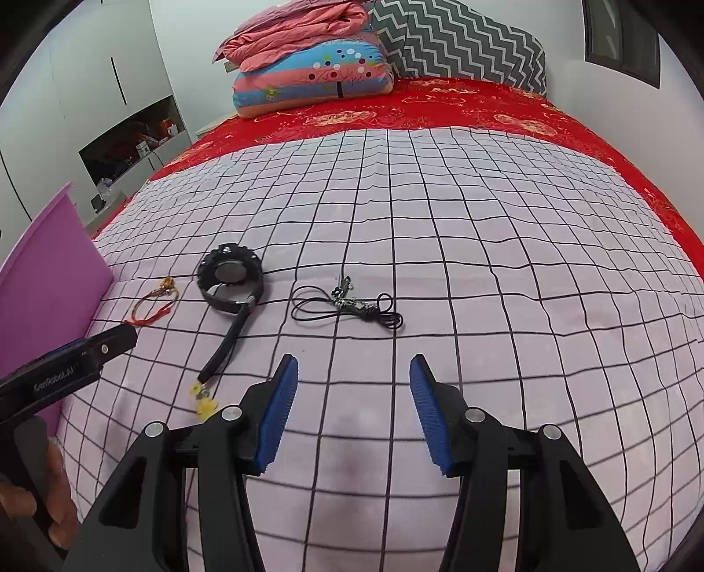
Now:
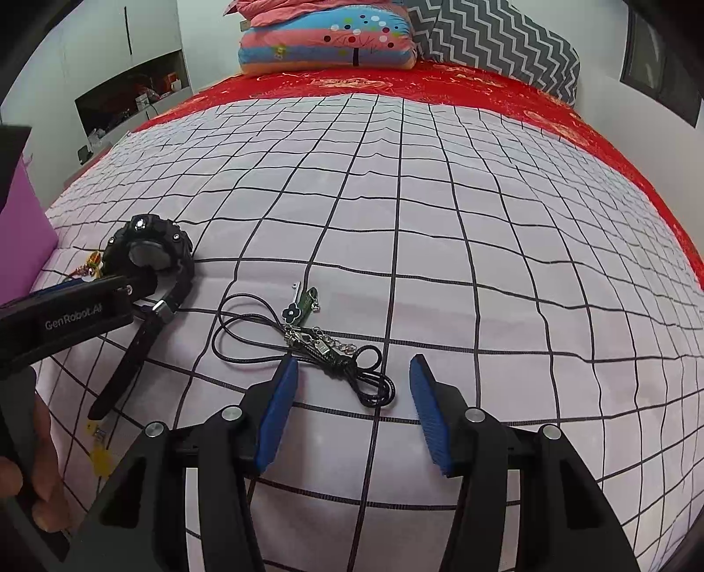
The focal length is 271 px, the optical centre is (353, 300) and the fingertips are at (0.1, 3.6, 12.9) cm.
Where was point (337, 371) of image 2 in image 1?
[369, 317]
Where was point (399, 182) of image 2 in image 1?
[391, 205]
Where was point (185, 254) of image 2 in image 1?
[260, 267]
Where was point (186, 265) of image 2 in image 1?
[261, 274]
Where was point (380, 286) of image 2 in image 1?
[387, 270]
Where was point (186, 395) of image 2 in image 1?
[277, 348]
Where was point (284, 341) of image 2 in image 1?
[335, 307]
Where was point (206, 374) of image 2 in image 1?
[290, 332]
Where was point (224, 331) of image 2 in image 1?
[297, 309]
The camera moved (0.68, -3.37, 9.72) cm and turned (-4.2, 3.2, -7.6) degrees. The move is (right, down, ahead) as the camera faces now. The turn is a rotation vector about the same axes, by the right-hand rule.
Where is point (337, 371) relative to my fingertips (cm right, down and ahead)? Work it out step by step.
In image 1: (369, 317)
Lens distortion: small
Corrected for the turn = (369, 317) rotated by (4.2, -3.2, 7.6) degrees = (353, 298)
Parallax in y = 298 - 371 = -73 px
Pixels from centre = 298 - 300 = -2 px
Depth = (focal length · move down - pixels from centre · move ahead) / parallax = (271 · (-3.37) - (-2) · 9.72) / (-73) = (-913.27 - (-19.44)) / (-73) = -893.83 / (-73) = 12.2 cm
Right of the camera = (x - centre x) · depth / focal length = (337 - 353) · 12.2 / 271 = -0.7 cm
Down from the camera = (y - centre y) · depth / focal length = (371 - 300) · 12.2 / 271 = 3.2 cm
From the fingertips = (right, down, depth) - fingertips = (-0.7, 3.2, 12.2) - (0.1, 3.6, 12.9) = (-0.8, -0.4, -0.7) cm
Between the fingers? yes
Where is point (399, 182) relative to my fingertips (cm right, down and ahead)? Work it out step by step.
In image 1: (391, 205)
Lens distortion: small
Corrected for the turn = (391, 205) rotated by (4.2, -3.2, 7.6) degrees = (390, 188)
Parallax in x = 390 - 399 = -9 px, too small to triangulate
Depth by eye ≈ 20.9 cm
Right of the camera ≈ 3.8 cm
Down from the camera ≈ -9.8 cm
From the fingertips = (right, down, depth) - fingertips = (3.8, -9.8, 20.9) - (0.1, 3.6, 12.9) = (3.7, -13.4, 8.0) cm
Between the fingers? no
